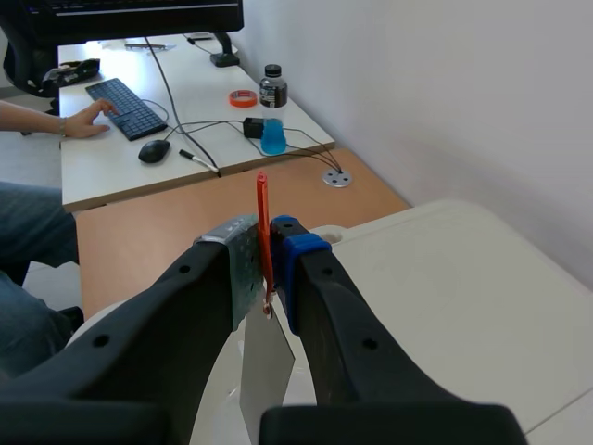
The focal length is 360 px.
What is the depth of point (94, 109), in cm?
99.5
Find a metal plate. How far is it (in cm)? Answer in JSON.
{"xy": [336, 180], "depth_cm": 90.9}
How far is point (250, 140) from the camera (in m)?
1.01
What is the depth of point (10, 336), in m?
0.79
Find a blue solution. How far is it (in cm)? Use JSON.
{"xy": [272, 139], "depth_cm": 96.0}
